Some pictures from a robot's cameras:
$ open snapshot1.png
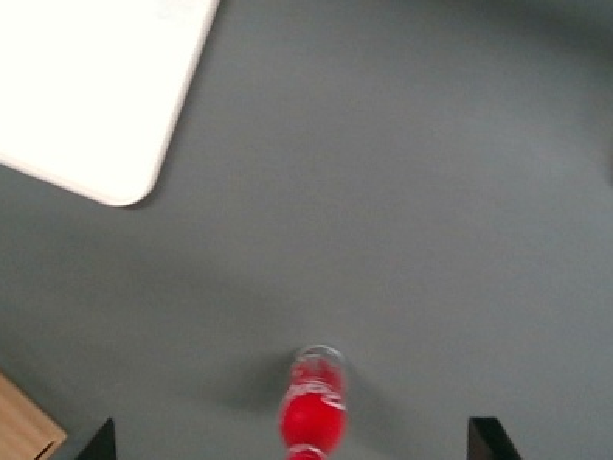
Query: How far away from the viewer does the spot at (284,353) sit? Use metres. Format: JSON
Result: {"result_m": 0.591}
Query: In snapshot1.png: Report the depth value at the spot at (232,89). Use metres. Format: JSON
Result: {"result_m": 0.548}
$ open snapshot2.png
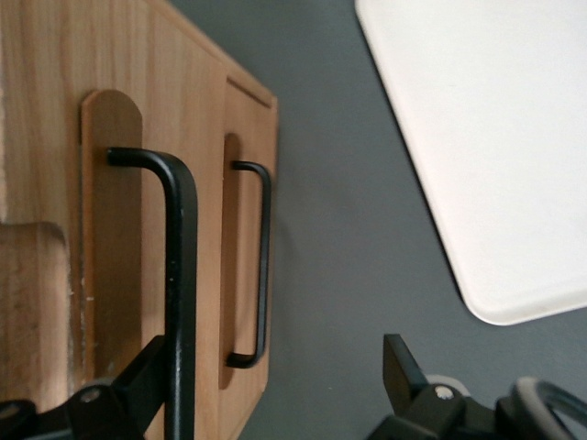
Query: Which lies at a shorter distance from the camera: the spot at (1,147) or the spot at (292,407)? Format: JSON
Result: {"result": "spot at (1,147)"}
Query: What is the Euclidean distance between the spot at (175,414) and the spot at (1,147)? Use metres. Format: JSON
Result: {"result_m": 0.105}
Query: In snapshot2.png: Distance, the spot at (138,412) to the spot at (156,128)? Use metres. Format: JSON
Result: {"result_m": 0.116}
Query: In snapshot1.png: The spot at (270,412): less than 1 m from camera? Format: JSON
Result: {"result": true}
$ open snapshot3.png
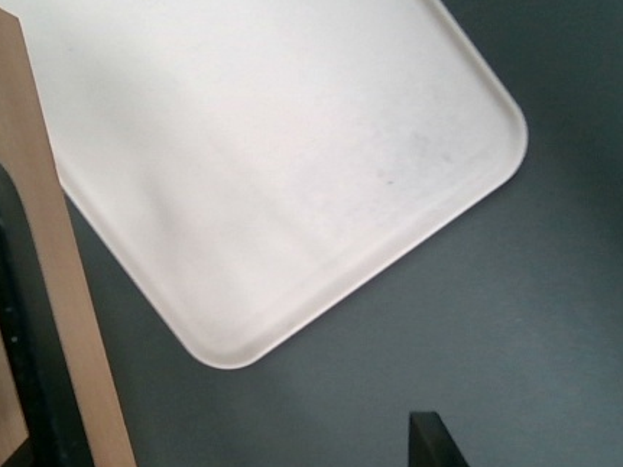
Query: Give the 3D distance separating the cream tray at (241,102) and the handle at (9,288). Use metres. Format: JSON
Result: {"result_m": 0.276}
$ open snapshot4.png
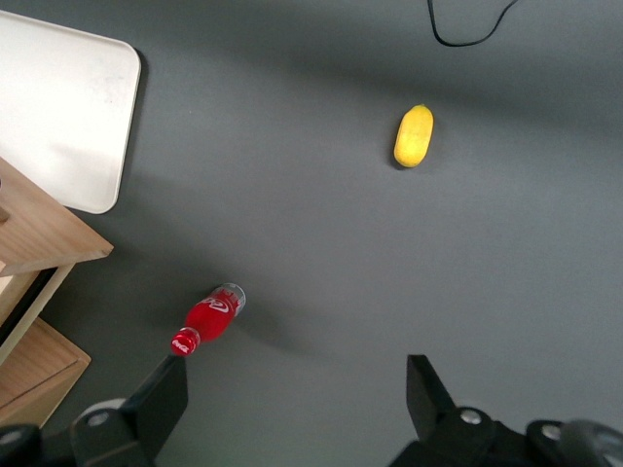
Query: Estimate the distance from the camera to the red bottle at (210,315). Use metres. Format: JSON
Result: {"result_m": 0.487}
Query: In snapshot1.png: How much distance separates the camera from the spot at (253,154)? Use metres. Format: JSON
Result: {"result_m": 0.558}
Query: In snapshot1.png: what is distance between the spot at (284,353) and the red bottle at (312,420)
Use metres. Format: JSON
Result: {"result_m": 0.136}
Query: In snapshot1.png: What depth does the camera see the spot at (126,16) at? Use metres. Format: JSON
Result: {"result_m": 0.540}
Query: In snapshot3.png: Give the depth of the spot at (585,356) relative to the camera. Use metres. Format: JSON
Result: {"result_m": 0.386}
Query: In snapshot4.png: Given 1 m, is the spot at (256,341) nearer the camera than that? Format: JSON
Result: {"result": true}
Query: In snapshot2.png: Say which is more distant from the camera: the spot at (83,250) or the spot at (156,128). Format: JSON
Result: {"result": "spot at (156,128)"}
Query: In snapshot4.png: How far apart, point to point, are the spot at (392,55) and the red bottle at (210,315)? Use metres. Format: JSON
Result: {"result_m": 0.452}
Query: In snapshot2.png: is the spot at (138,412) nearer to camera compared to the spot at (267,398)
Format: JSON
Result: {"result": true}
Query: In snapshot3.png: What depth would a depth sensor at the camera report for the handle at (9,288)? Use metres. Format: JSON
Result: {"result_m": 0.111}
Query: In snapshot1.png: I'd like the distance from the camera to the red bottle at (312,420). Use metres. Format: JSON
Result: {"result_m": 0.460}
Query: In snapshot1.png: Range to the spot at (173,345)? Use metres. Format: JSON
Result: {"result_m": 0.596}
